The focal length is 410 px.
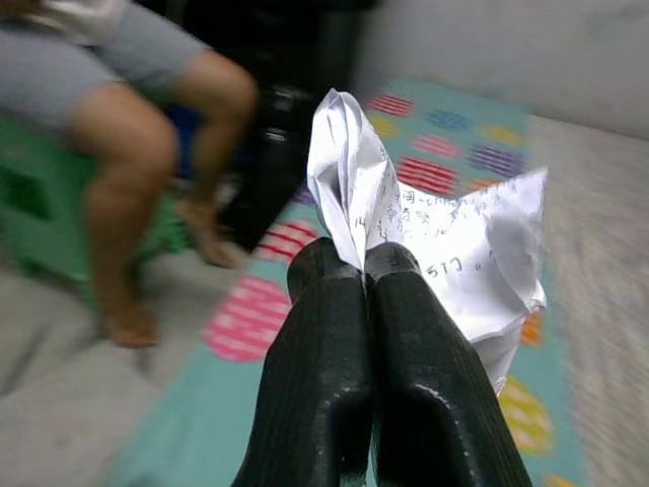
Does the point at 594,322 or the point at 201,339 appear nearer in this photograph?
the point at 201,339

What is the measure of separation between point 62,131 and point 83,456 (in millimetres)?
594

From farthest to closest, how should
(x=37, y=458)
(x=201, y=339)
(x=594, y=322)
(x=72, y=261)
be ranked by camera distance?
(x=72, y=261), (x=37, y=458), (x=594, y=322), (x=201, y=339)

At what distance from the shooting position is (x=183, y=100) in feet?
2.860

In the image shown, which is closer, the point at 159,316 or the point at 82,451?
the point at 82,451

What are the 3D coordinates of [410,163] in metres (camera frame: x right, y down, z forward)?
(0.183, -0.163, 0.879)

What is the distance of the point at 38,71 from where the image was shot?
0.657 meters

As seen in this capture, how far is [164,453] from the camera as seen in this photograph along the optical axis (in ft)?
1.242

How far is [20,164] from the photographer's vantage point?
859mm

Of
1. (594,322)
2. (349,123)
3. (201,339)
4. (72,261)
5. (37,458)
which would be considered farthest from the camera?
(72,261)

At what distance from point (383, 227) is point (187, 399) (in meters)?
0.380

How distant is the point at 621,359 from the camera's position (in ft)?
1.785

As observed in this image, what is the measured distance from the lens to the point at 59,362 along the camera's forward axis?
87.8 centimetres

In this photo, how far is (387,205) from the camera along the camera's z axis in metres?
0.119

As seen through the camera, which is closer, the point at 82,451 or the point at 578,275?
the point at 578,275

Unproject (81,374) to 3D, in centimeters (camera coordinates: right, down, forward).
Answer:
(-50.2, 27.7, 86.4)

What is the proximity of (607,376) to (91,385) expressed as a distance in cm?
90.2

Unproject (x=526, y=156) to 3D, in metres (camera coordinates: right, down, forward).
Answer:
(0.482, -0.200, 0.984)

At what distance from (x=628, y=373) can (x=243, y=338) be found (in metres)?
0.484

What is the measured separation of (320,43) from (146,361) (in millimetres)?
840

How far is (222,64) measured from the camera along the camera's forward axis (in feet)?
2.823

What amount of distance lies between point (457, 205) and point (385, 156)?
3.9 centimetres

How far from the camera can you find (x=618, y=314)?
611mm
